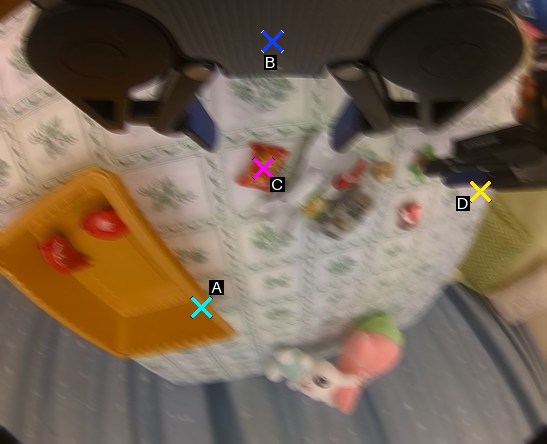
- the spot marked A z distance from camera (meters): 0.250
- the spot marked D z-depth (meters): 0.361
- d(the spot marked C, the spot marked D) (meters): 0.417
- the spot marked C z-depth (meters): 0.223
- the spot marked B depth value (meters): 0.047
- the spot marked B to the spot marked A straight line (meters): 0.259
